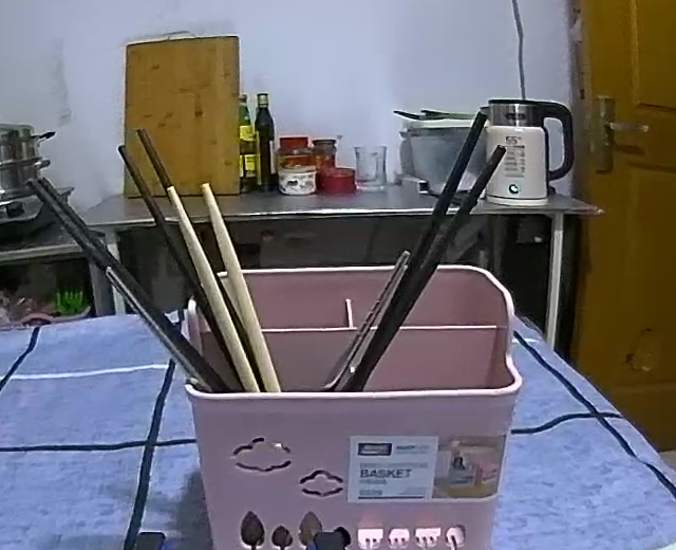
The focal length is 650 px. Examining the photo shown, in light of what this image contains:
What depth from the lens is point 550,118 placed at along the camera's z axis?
1.42 meters

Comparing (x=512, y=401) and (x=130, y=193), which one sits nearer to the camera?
(x=512, y=401)

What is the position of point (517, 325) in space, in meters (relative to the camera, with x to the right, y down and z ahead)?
(0.186, 0.047, 0.658)

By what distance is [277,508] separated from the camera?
11.02 inches

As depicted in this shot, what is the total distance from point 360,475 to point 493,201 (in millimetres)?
1239

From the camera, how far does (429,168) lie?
167.4cm

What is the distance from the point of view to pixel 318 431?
268 millimetres

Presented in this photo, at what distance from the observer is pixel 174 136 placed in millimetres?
1676

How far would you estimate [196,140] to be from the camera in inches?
65.92

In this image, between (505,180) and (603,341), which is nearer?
(505,180)

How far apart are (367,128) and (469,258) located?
1.469 ft

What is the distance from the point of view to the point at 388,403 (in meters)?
0.26

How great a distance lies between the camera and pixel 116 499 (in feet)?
1.19

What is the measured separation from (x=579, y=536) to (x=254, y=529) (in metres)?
0.18

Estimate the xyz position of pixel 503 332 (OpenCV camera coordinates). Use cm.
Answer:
(7.8, 2.5, 30.0)

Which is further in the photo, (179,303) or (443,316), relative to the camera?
(179,303)

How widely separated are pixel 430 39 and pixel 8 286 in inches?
50.85
